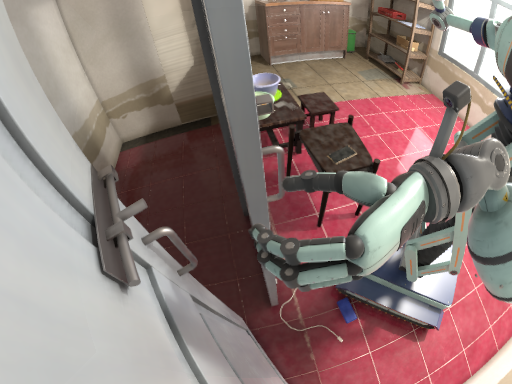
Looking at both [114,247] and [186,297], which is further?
[186,297]

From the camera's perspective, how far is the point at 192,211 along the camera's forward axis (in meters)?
1.58

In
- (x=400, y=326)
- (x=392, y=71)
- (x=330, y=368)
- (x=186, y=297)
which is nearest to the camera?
(x=186, y=297)

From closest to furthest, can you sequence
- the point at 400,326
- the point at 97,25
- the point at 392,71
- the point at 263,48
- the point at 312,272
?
the point at 312,272 < the point at 400,326 < the point at 97,25 < the point at 392,71 < the point at 263,48

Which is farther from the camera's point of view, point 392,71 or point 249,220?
point 392,71

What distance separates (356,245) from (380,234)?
0.065ft

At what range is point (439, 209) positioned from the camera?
16.0 cm

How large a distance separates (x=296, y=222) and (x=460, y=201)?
4.258 ft

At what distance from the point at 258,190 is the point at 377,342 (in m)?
1.15

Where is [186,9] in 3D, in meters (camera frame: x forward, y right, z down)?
(1.412, -0.545, -1.431)

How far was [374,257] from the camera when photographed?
15.1 centimetres

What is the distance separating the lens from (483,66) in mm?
1427

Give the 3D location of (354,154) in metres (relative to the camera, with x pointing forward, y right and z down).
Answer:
(1.124, 0.502, -0.191)

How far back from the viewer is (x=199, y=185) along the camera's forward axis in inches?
67.55

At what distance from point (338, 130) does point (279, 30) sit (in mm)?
2176

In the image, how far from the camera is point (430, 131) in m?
1.87

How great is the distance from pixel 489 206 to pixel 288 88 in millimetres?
2612

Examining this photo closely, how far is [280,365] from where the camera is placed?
943mm

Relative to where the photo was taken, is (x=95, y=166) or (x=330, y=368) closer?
(x=330, y=368)

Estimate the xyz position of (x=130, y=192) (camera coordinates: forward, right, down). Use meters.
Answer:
(1.755, -1.030, 0.004)

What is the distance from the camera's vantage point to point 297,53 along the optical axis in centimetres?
291.3

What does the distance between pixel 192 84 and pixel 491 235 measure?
2.23 m

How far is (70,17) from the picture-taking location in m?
1.11
